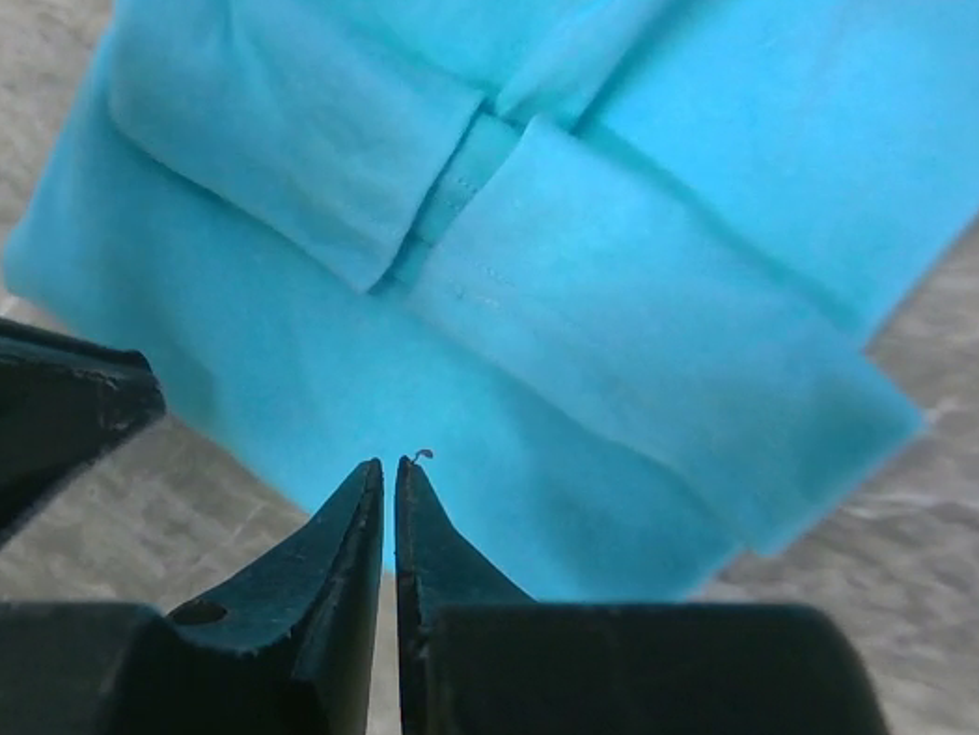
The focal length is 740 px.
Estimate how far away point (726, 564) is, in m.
0.200
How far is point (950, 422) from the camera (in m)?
0.177
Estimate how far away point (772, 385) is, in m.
0.159
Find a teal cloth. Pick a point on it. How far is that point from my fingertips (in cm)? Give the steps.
Where the fingertips would meet: pixel (387, 481), depth ≈ 14.9 cm
Teal cloth: pixel (567, 221), depth ≈ 16.4 cm
Ahead = object depth - fingertip depth = 16.4 - 14.9 = 1.5 cm
Right of the fingertips ≈ 4.0 cm
Down from the fingertips ≈ -5.6 cm
Total distance = sqrt(ahead^2 + right^2 + down^2) = sqrt(1.5^2 + 4.0^2 + (-5.6)^2) = 7.0 cm
